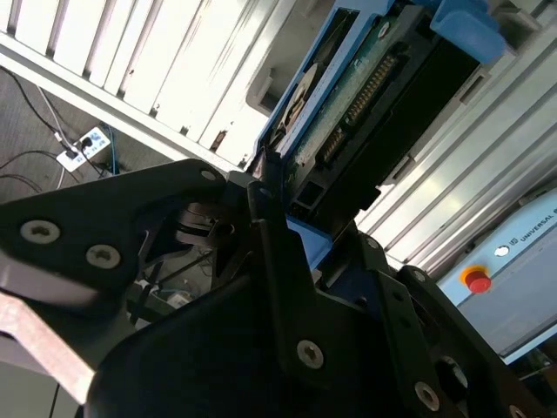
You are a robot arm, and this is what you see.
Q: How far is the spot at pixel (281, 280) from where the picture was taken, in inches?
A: 3 in.
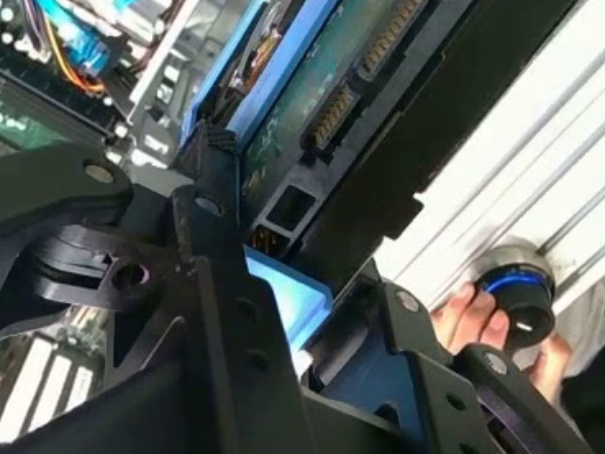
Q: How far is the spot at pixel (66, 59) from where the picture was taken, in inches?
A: 14 in.
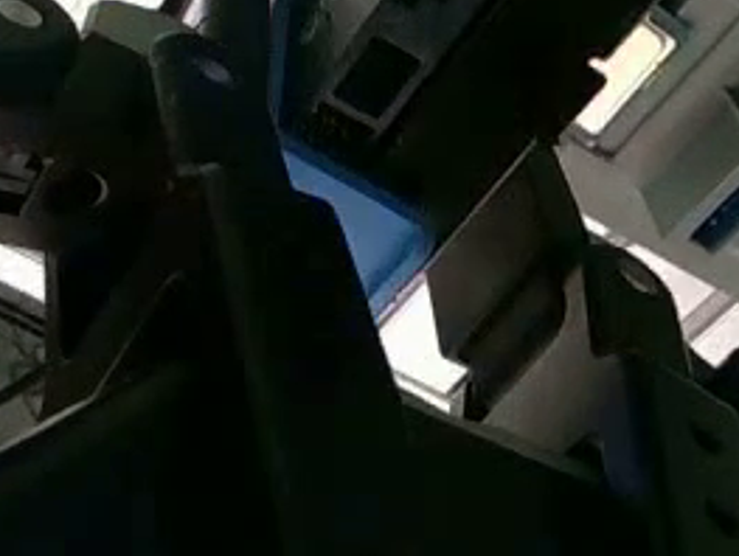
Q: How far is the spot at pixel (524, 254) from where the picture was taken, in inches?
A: 5 in.
